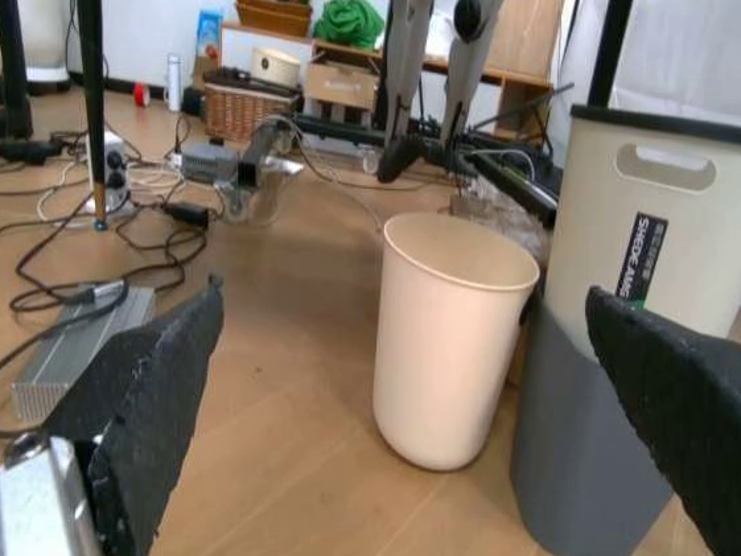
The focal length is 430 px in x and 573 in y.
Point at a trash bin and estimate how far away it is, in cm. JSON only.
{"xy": [461, 299], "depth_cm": 53.3}
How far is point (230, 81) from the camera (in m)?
1.967
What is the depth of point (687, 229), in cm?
41.0
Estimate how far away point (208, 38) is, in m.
2.288
